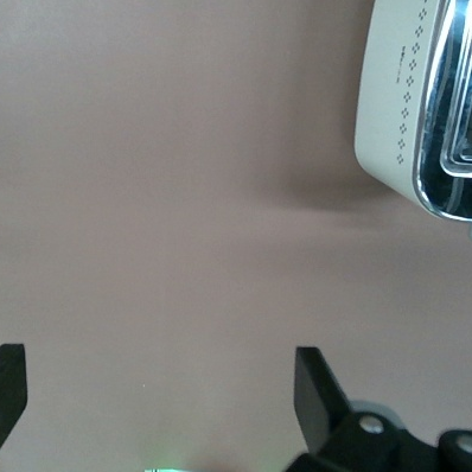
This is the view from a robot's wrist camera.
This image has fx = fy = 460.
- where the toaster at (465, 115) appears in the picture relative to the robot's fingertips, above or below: above
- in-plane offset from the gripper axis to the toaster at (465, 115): right: 8.7 inches, up: 3.7 inches
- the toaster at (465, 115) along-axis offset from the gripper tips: 7.8 inches
